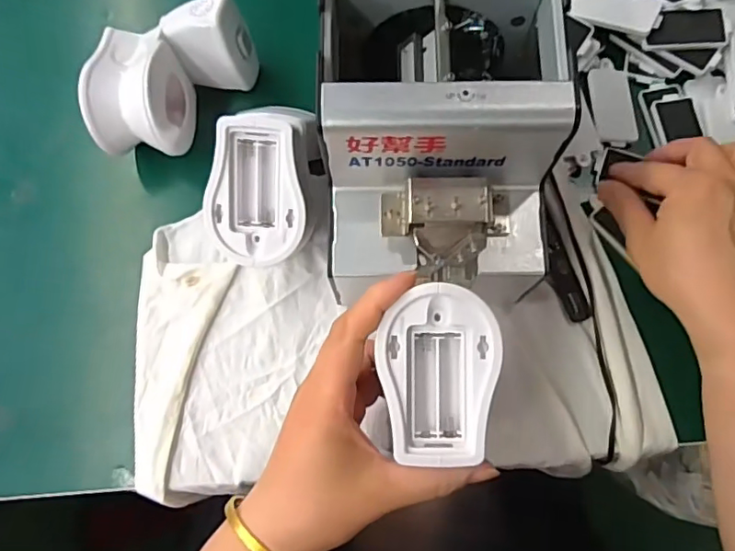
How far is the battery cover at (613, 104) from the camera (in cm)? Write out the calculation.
Edge pixels: (603, 60), (620, 147)
Physical size ≈ 6.7 cm
Size in pixels = √((620 − 603)² + (147 − 60)²) = 89 px
Focal length ≈ 550 px
Distance = focal length × physical size / size in pixels = 550 × 6.7 / 89 = 41.4 cm
